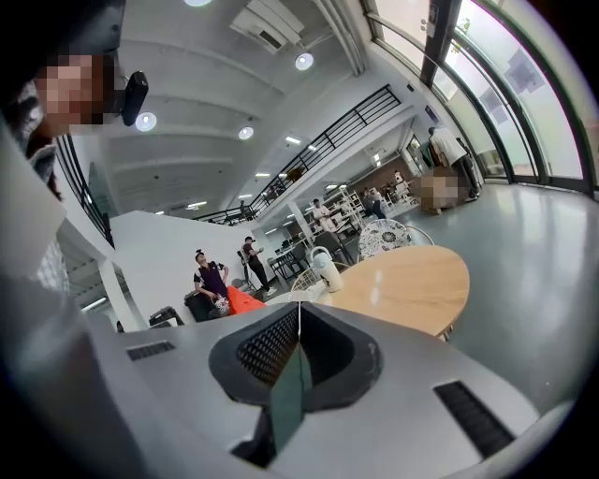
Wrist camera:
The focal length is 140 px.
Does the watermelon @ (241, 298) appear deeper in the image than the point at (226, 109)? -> nope
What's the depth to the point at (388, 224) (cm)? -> 93.9 cm
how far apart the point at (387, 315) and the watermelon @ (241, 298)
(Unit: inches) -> 14.9 in
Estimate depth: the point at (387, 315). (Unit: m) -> 0.317 m
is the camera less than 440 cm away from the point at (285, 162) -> nope
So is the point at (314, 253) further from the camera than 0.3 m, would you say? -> yep
